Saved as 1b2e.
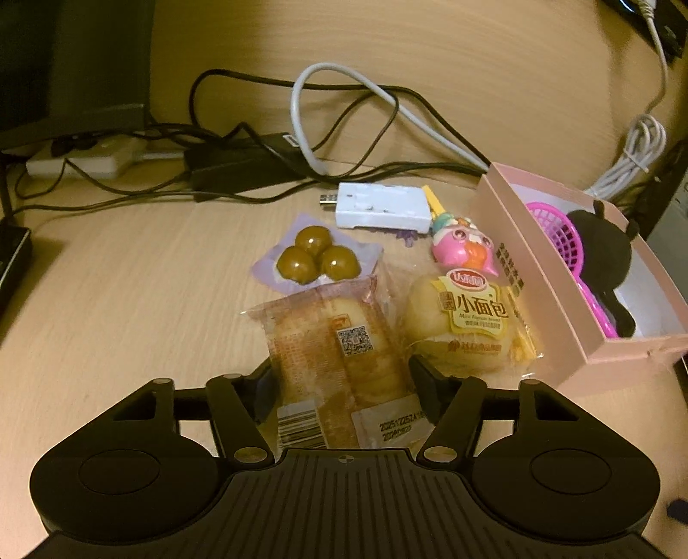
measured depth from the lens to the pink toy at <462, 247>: 22 centimeters
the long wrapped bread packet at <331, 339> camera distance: 14 centimeters
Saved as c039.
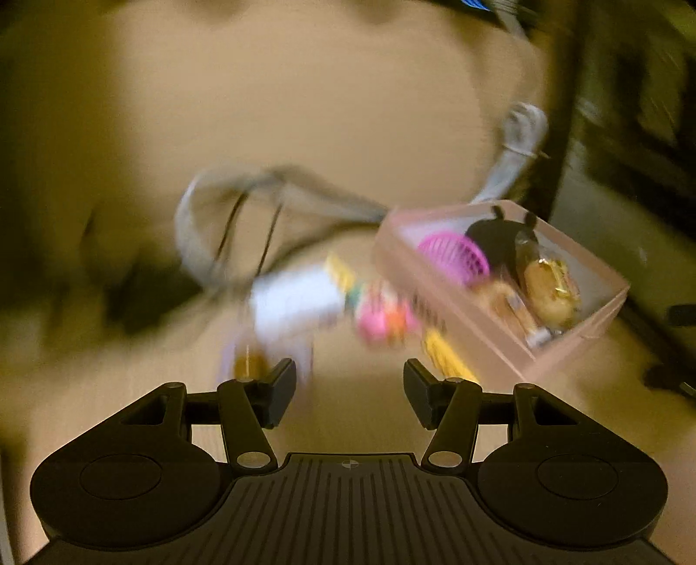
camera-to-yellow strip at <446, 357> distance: 25 centimeters
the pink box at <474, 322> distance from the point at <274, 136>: 24 centimeters
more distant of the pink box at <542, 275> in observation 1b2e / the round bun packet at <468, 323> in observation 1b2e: The pink box
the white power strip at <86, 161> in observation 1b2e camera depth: 24 centimeters
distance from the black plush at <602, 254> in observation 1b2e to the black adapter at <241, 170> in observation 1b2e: 33 centimeters
